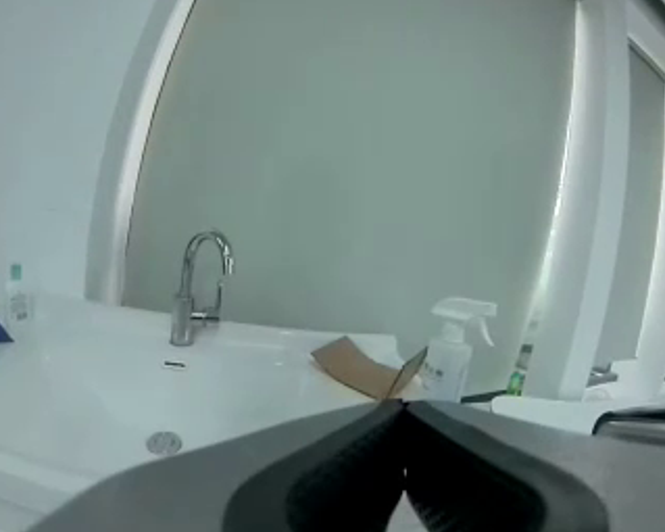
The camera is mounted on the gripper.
- How far is the white spray bottle near x=459, y=347 from where the picture was taken? No need to be exact. Spell it out.
- Sixteen inches
- Find the depth of the chrome tap near x=201, y=284. No need to be exact. Spell it out.
- Thirty-five inches
- Which one is closer up, the spot at x=380, y=63 or the spot at x=624, y=213?
- The spot at x=380, y=63
- Looking at this photo, what's the depth of the spot at x=144, y=403? No need to be exact. Spell it out.
- Twenty inches
- How far off is the spot at x=184, y=55 from whoever took this picture? No need to be exact. Spell it out.
- Thirty-one inches
- How much is the distance from the chrome tap near x=201, y=284 to the white spray bottle near x=459, y=347? No need to be exact. Spell it out.
- Twenty-nine inches
